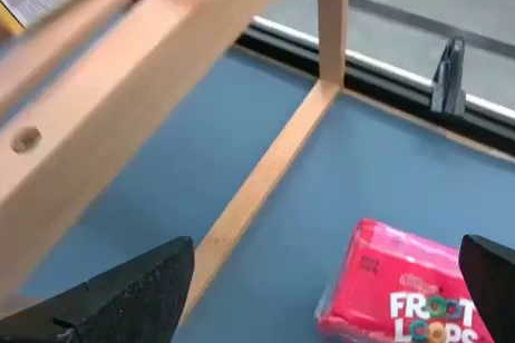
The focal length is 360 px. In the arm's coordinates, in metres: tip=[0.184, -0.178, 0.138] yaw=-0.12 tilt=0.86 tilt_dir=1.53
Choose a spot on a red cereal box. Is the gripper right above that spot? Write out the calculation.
Red cereal box: pixel (396, 311)
Going straight down, the gripper lands at: (335, 280)
Offset right in the picture ≈ 0.020 m
Offset up in the picture ≈ -0.012 m
Picture right, in the arm's axes = (cos(yaw), sin(yaw)) = (cos(-0.12), sin(-0.12)) = (0.993, -0.120)
Picture up, in the arm's axes = (-sin(yaw), cos(yaw)) = (0.120, 0.993)
Move = offset right * picture right + offset up * picture up = 0.020 * (0.993, -0.120) + (-0.012) * (0.120, 0.993) = (0.018, -0.014) m
Goal = tip + move = (0.184, -0.178) + (0.018, -0.014) = (0.202, -0.192) m
Distance to move = sqrt(0.018^2 + (-0.014)^2) = 0.023 m
Lined up (within 0.02 m)? 0.023 >= 0.02, so no
